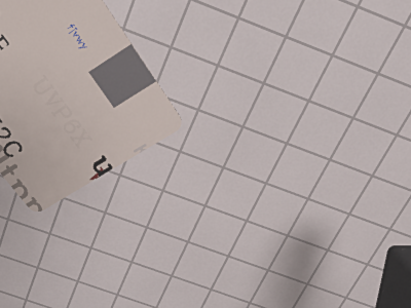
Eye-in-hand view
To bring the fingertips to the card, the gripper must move 3.0 cm left, 4.5 cm up and 4.2 cm forward.
